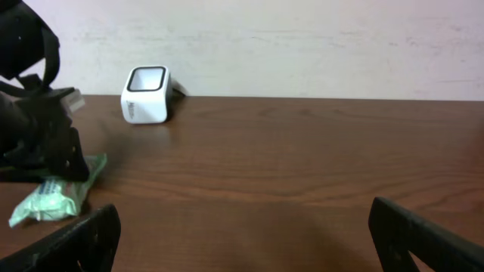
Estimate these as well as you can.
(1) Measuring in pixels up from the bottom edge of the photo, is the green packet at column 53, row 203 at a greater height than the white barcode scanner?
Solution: no
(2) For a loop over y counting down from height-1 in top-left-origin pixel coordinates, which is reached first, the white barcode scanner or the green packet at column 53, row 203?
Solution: the green packet
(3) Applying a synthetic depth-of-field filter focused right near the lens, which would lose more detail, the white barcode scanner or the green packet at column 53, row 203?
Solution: the white barcode scanner
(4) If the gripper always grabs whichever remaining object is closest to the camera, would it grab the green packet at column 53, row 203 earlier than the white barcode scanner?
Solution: yes
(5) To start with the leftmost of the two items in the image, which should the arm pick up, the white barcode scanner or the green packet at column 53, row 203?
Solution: the green packet
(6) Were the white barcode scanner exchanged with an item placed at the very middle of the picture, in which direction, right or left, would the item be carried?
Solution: left
